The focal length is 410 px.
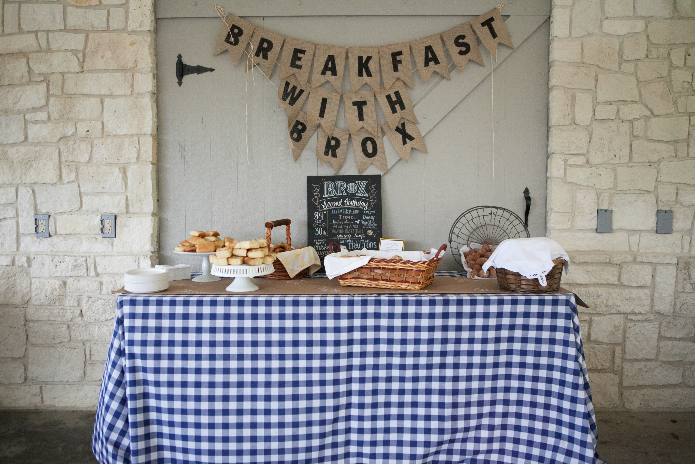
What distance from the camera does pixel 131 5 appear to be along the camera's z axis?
7.91 feet

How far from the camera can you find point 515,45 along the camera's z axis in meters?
2.46

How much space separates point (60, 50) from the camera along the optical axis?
2.42 meters

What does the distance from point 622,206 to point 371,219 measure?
150 centimetres

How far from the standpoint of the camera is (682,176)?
7.91 ft

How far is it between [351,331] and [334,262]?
1.17 ft

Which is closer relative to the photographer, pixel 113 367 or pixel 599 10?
pixel 113 367

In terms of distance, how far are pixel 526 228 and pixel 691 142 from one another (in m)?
1.08

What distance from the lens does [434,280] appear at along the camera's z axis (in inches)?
83.5

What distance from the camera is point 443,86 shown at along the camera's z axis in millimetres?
2488

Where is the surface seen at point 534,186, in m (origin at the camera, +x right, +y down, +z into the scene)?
(1.16, -0.28, 2.52)

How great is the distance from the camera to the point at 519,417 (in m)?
1.72

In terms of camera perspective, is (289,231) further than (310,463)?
Yes

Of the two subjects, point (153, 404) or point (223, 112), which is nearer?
point (153, 404)

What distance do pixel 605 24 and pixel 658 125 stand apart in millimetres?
670

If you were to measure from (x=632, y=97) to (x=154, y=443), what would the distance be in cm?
307

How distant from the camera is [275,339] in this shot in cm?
167

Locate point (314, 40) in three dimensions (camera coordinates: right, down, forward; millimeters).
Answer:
(-203, -1175, 2496)

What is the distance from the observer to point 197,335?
5.44 ft

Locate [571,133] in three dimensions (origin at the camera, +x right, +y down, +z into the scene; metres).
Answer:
(1.33, -0.59, 2.42)

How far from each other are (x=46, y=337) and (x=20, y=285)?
0.35 meters
